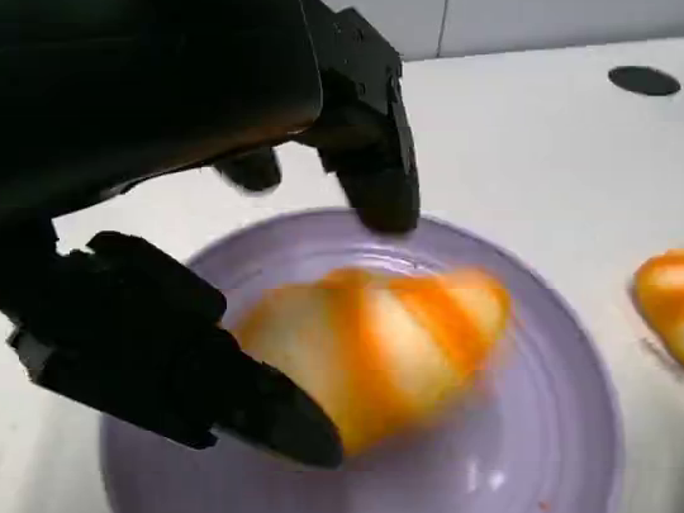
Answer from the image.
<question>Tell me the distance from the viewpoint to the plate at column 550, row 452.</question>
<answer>188 mm</answer>
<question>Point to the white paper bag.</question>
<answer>I can't spot any white paper bag.</answer>
